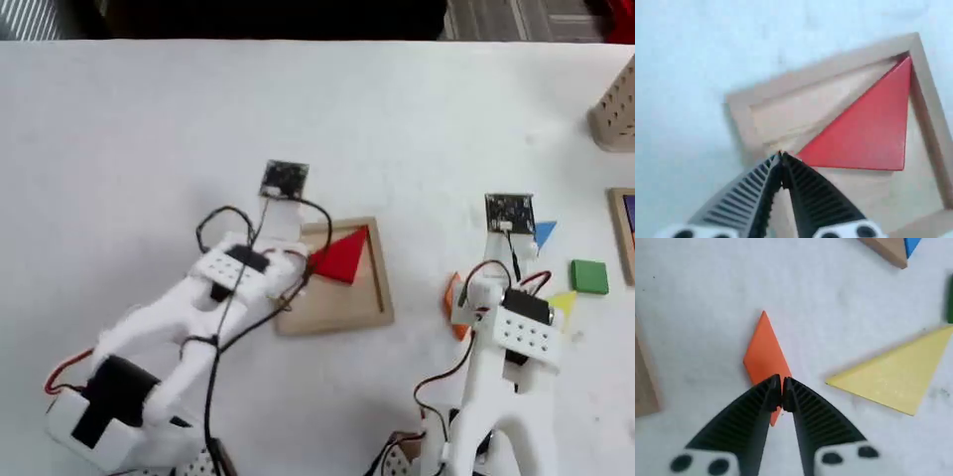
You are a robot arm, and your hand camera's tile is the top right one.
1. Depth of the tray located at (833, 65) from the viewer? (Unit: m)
0.120
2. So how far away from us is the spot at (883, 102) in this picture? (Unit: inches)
4.9
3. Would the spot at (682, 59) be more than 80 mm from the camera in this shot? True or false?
true
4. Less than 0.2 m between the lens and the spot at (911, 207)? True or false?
true
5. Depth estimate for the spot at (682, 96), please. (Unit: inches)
4.6
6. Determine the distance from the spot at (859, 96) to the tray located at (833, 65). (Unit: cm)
2.3
